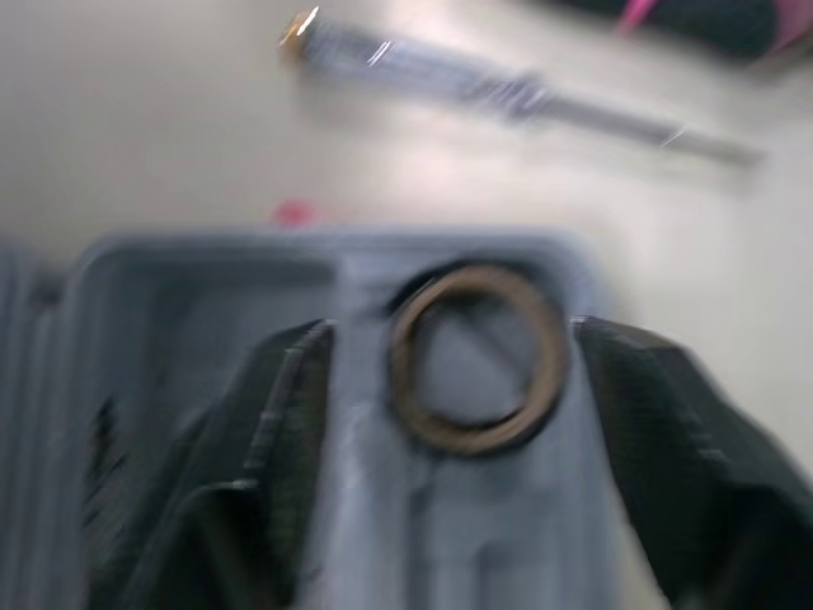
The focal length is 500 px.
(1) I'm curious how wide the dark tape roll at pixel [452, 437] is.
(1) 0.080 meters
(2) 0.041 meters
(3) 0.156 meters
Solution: 2
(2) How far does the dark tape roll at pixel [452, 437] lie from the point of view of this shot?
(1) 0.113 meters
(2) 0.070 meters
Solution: 1
